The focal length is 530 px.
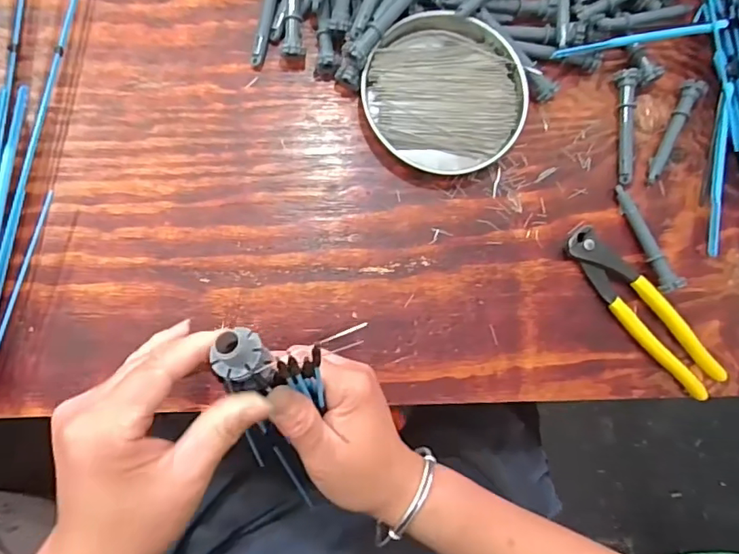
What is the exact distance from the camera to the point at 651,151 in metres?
0.466

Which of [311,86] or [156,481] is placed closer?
[156,481]

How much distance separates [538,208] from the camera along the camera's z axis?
44.6 cm

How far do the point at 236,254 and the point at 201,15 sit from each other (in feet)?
0.657

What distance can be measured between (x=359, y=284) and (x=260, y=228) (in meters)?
0.089

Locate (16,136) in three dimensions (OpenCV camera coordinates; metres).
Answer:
(-0.258, -0.103, 0.382)

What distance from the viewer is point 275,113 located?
42.4 centimetres

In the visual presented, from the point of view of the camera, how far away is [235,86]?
42.1 centimetres

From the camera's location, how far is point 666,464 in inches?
48.56

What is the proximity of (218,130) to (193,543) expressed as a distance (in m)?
0.369

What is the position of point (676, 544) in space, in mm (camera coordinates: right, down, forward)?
(658, 572, 1164)

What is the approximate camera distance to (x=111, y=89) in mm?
408

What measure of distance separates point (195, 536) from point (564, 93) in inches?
20.39

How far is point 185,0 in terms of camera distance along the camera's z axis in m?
0.426

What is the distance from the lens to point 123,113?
40.7cm

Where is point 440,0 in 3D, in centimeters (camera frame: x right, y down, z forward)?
(5.8, -22.7, 42.9)

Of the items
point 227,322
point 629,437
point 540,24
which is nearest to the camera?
point 227,322

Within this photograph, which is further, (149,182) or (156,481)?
(149,182)

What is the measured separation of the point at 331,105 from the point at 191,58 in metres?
0.118

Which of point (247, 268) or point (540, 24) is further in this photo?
point (540, 24)

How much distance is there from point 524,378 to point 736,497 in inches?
44.46

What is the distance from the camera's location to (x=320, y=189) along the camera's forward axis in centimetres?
42.5

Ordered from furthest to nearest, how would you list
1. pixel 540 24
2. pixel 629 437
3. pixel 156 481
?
1. pixel 629 437
2. pixel 540 24
3. pixel 156 481
